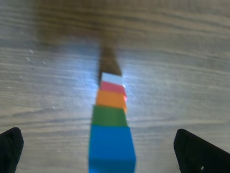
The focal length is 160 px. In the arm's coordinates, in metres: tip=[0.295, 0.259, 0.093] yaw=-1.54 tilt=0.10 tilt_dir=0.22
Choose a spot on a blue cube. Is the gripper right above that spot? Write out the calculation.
Blue cube: pixel (112, 144)
Spot straight below the gripper: (99, 128)
Offset right in the picture ≈ 0.008 m
Offset up in the picture ≈ -0.004 m
Picture right, in the arm's axes = (cos(yaw), sin(yaw)) = (cos(-1.54), sin(-1.54)) = (0.031, -1.000)
Picture up, in the arm's axes = (-sin(yaw), cos(yaw)) = (1.000, 0.031)
Move = offset right × picture right + offset up × picture up = 0.008 × (0.031, -1.000) + (-0.004) × (1.000, 0.031) = (-0.004, -0.008) m
New position = tip + move = (0.295, 0.259) + (-0.004, -0.008) = (0.291, 0.251) m
Length of the move = √((-0.004)² + (-0.008)²) = 0.009 m
Lined up (within 0.02 m)? 0.009 < 0.02, so yes
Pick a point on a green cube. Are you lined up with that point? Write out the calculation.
Green cube: pixel (109, 116)
Spot straight below the gripper: (99, 128)
Offset right in the picture ≈ 0.008 m
Offset up in the picture ≈ 0.000 m
Picture right, in the arm's axes = (cos(yaw), sin(yaw)) = (cos(-1.54), sin(-1.54)) = (0.031, -1.000)
Picture up, in the arm's axes = (-sin(yaw), cos(yaw)) = (1.000, 0.031)
Move = offset right × picture right + offset up × picture up = 0.008 × (0.031, -1.000) + 0.000 × (1.000, 0.031) = (0.000, -0.008) m
New position = tip + move = (0.295, 0.259) + (0.000, -0.008) = (0.295, 0.251) m
Length of the move = √(0.000² + (-0.008)²) = 0.008 m
Lined up (within 0.02 m)? 0.008 < 0.02, so yes
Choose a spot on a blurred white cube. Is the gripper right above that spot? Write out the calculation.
Blurred white cube: pixel (112, 77)
Spot straight below the gripper: (99, 128)
Offset right in the picture ≈ 0.012 m
Offset up in the picture ≈ 0.006 m
Picture right, in the arm's axes = (cos(yaw), sin(yaw)) = (cos(-1.54), sin(-1.54)) = (0.031, -1.000)
Picture up, in the arm's axes = (-sin(yaw), cos(yaw)) = (1.000, 0.031)
Move = offset right × picture right + offset up × picture up = 0.012 × (0.031, -1.000) + 0.006 × (1.000, 0.031) = (0.006, -0.012) m
New position = tip + move = (0.295, 0.259) + (0.006, -0.012) = (0.301, 0.247) m
Length of the move = √(0.006² + (-0.012)²) = 0.013 m
Lined up (within 0.02 m)? 0.013 < 0.02, so yes
